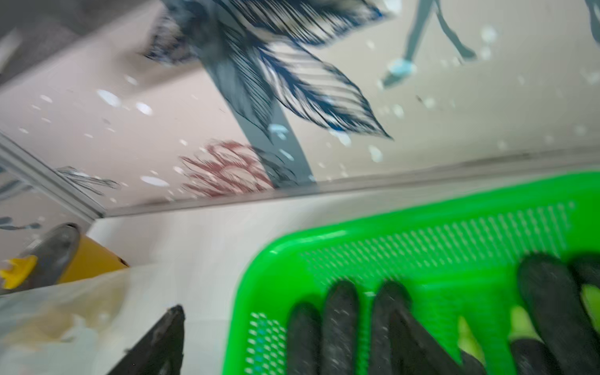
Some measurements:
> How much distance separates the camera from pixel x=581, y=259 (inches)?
From where the picture was taken, pixel x=581, y=259 is about 9.7 inches away.
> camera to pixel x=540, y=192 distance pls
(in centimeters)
Seen from the camera, pixel x=540, y=192 lies at a depth of 23.3 centimeters.
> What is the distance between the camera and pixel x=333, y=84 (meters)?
Pixel x=333, y=84 has a depth from the camera of 0.354 meters.
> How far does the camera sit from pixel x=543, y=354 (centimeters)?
The camera sees pixel x=543, y=354 at a depth of 22.5 centimeters.
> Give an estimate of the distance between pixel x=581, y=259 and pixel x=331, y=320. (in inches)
The distance of pixel x=581, y=259 from pixel x=331, y=320 is about 8.9 inches.
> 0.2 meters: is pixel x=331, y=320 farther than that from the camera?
Yes
